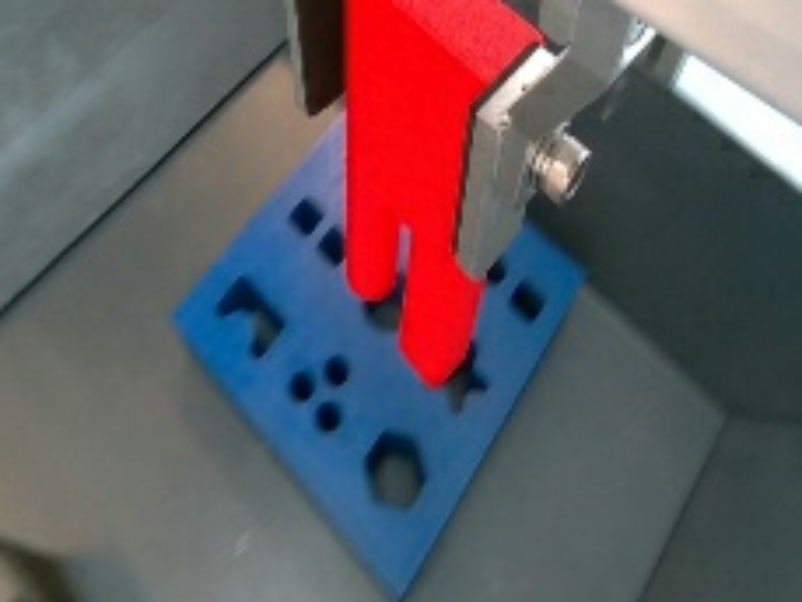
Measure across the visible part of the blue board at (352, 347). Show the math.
True span ≈ 23.3 cm
Edges: (216, 267), (496, 432)
Span in pixels = √((496 − 216)² + (432 − 267)²) = 325 px
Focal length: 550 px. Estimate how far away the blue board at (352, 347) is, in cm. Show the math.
Depth = focal length × true span ÷ span in pixels = 550 × 23.3 ÷ 325 = 39.4 cm
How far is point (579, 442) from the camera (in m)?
0.427
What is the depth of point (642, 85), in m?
0.383
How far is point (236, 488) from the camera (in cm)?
41.9
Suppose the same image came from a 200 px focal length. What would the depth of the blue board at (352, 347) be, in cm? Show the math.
Depth = focal length × true span ÷ span in pixels = 200 × 23.3 ÷ 325 = 14.3 cm
